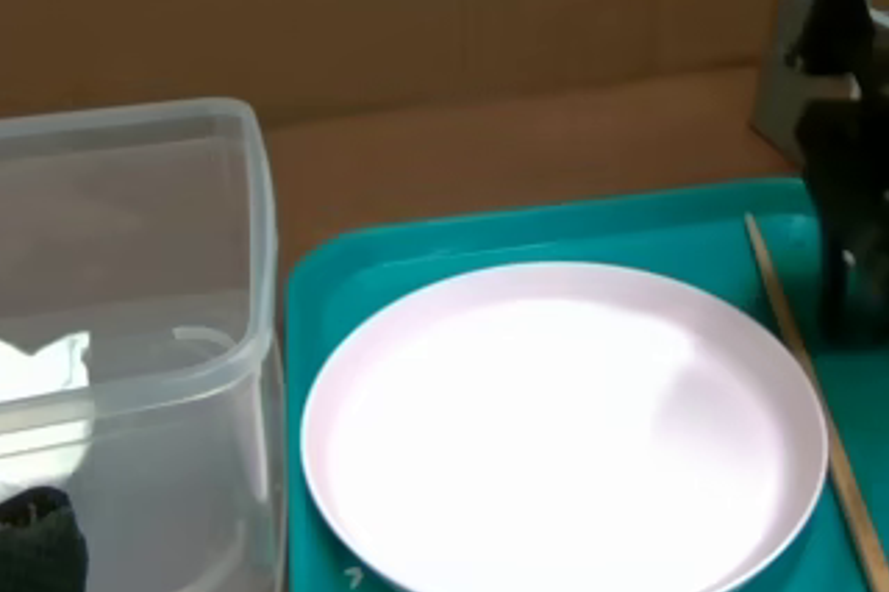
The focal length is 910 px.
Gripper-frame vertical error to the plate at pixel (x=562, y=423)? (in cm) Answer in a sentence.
It's 14.9 cm down.

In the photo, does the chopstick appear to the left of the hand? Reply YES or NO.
NO

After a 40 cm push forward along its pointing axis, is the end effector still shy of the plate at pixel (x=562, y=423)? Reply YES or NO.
NO

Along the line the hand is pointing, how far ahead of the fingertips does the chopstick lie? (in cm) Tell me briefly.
The chopstick: 13.0 cm.

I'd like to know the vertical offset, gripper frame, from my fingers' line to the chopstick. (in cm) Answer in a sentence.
You need 15.4 cm down.

